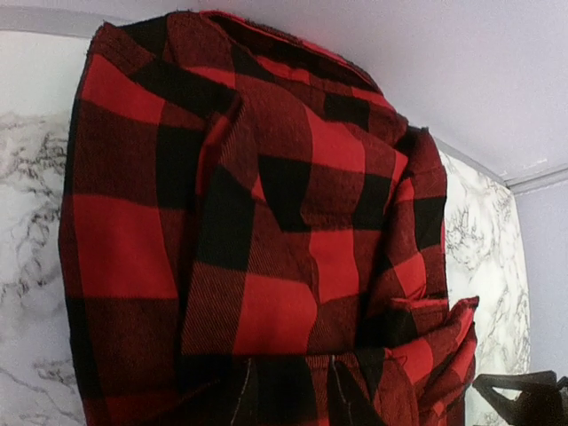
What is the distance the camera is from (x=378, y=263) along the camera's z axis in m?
0.192

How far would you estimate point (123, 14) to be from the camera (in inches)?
5.13

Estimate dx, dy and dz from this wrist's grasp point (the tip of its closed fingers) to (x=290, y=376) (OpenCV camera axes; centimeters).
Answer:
(-0.1, 0.7, 1.0)

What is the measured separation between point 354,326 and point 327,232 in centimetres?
5.8

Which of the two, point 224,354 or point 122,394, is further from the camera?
point 224,354

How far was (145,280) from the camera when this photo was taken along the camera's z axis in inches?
3.94

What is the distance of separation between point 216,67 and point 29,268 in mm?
119

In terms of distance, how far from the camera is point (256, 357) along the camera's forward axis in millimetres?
118

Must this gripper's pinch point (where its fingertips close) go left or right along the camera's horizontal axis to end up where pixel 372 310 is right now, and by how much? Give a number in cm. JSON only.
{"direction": "right", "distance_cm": 4.9}

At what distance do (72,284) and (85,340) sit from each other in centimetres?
2.0

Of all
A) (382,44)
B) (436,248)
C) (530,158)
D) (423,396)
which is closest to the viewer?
(423,396)

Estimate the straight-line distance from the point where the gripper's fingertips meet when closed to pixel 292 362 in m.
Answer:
0.014

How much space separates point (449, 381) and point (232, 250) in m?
0.157

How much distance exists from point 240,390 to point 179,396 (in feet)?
0.128

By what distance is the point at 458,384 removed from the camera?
14.9 centimetres

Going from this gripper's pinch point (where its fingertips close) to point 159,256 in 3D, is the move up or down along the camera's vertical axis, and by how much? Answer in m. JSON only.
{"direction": "up", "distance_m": 0.039}

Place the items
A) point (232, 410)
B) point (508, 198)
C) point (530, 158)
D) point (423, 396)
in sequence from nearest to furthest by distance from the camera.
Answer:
1. point (232, 410)
2. point (423, 396)
3. point (530, 158)
4. point (508, 198)

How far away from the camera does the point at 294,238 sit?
5.98 inches

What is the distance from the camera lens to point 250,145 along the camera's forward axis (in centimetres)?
12.0

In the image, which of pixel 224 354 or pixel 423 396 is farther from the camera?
pixel 423 396

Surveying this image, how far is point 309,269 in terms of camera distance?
149 mm

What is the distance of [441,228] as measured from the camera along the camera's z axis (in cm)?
22.6

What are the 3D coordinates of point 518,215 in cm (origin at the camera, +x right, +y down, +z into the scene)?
(49.7, -0.8, 51.9)

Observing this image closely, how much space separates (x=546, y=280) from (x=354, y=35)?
0.631 meters

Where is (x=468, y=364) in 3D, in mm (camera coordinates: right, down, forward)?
(126, 103, 169)

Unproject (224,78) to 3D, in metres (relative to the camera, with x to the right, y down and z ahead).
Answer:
(-0.029, -0.064, 0.124)

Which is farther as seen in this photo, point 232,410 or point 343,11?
point 343,11
